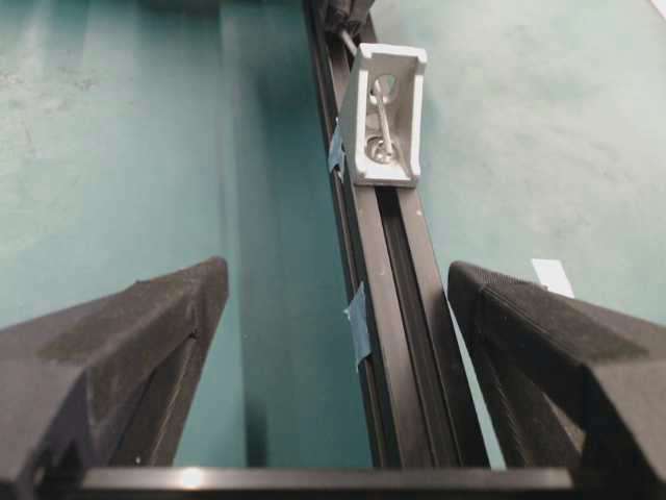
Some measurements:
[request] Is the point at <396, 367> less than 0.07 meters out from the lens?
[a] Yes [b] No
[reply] [b]
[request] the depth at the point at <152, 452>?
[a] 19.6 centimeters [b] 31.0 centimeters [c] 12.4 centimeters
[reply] [c]
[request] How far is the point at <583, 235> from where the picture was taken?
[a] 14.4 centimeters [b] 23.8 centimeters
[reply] [b]
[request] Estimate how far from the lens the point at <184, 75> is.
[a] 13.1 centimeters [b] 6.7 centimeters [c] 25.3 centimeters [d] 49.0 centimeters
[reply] [c]
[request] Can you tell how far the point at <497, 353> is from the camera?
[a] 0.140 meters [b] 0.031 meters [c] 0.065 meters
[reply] [a]
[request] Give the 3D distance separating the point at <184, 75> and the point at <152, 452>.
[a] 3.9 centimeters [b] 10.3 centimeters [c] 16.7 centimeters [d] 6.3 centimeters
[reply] [c]
